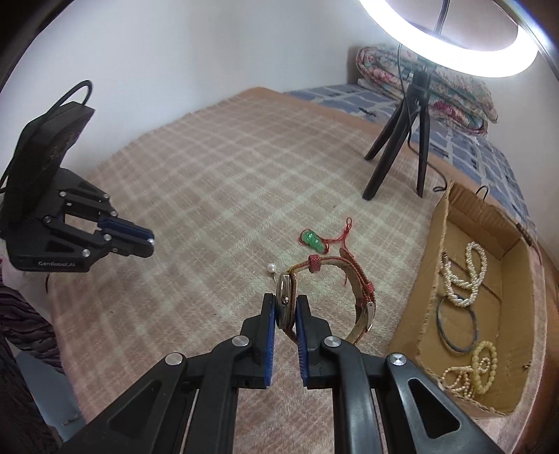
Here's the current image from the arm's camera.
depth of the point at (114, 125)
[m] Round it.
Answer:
0.33 m
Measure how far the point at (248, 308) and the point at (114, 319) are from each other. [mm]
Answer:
151 mm
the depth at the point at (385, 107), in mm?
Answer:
616 mm
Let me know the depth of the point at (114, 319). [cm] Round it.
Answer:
17 cm
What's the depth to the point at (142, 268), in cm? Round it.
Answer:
21 cm
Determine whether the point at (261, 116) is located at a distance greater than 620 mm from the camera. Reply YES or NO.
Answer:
NO
